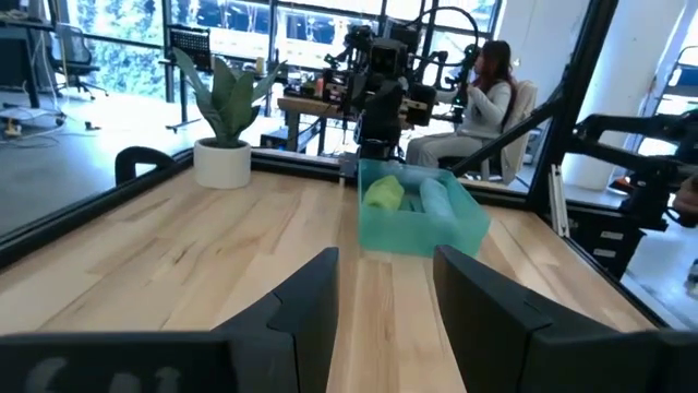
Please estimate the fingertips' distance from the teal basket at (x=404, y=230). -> around 379 mm
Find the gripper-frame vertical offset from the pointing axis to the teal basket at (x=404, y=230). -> 149 mm down
